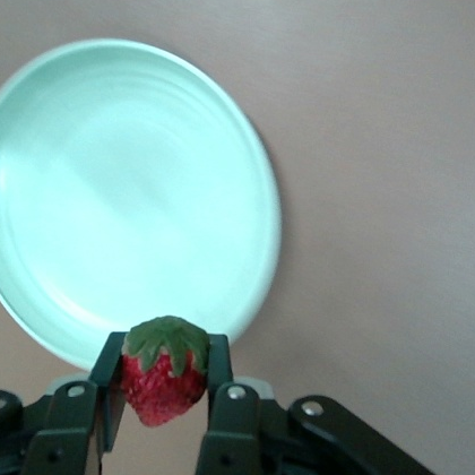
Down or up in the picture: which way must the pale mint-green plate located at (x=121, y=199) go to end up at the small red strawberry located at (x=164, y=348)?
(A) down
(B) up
A
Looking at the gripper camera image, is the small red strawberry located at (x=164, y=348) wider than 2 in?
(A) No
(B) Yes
A
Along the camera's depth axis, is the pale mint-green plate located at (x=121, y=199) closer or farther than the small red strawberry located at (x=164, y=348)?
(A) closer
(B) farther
B
